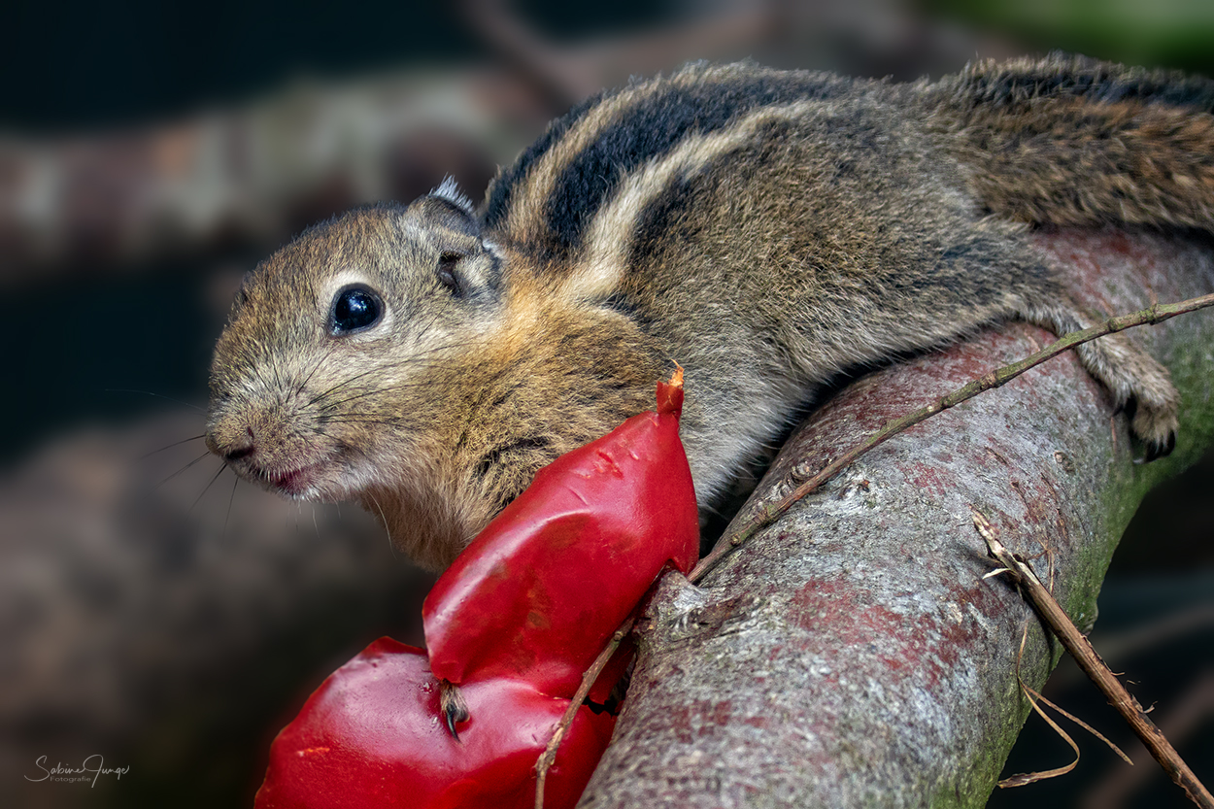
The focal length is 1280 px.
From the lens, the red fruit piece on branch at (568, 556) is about 15.0 cm away.
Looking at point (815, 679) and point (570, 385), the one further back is point (570, 385).
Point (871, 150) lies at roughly 21.8 cm from the camera.
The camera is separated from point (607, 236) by 21.4 cm.
